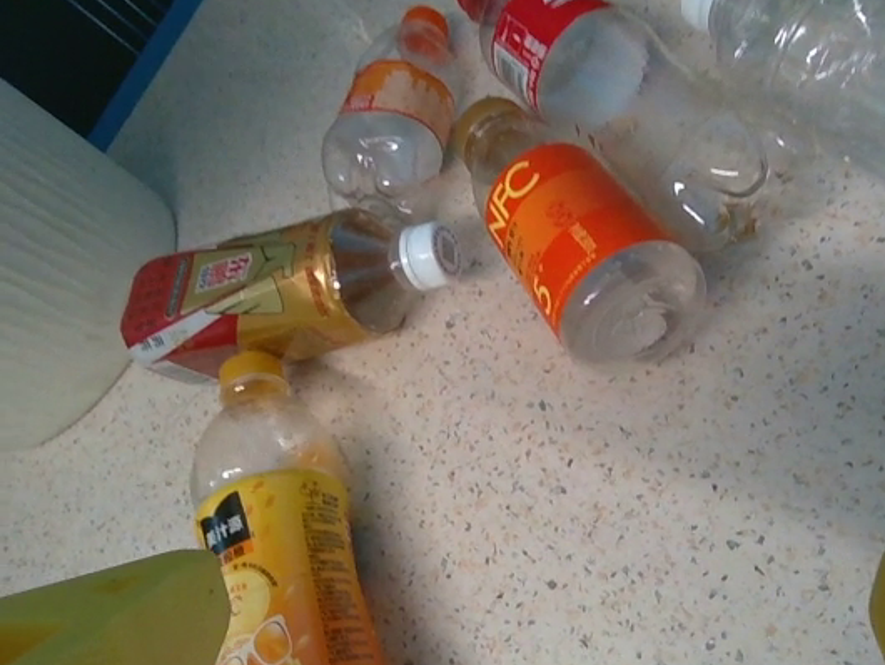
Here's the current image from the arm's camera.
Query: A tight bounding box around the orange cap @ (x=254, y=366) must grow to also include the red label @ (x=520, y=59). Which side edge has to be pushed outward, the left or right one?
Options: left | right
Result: right
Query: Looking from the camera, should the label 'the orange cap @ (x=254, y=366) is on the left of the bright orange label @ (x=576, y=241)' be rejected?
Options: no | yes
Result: no
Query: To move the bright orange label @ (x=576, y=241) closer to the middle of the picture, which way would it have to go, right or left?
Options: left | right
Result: left
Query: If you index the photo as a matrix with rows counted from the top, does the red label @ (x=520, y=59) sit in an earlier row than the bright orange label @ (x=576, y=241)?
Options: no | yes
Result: yes
